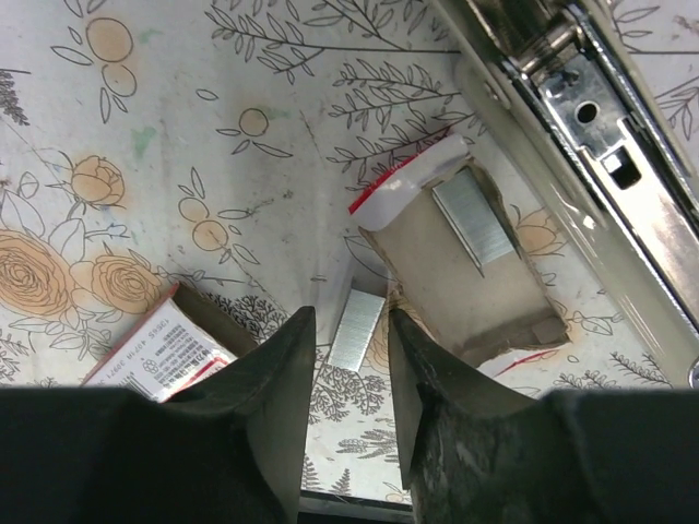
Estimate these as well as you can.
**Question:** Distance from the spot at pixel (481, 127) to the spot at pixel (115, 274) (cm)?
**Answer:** Estimated: 13.4 centimetres.

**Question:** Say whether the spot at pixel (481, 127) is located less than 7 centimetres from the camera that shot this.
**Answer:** no

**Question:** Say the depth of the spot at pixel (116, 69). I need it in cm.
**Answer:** It's about 11.8 centimetres away.

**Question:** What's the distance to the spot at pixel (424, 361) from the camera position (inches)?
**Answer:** Its depth is about 3.7 inches.

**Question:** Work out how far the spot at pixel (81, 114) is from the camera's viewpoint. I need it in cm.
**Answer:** I'd say 12.5 centimetres.

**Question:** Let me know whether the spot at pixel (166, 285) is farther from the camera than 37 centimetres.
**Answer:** no

